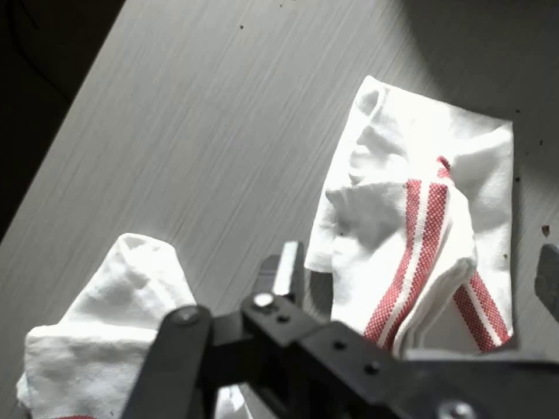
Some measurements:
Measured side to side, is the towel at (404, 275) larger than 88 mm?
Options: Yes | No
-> Yes
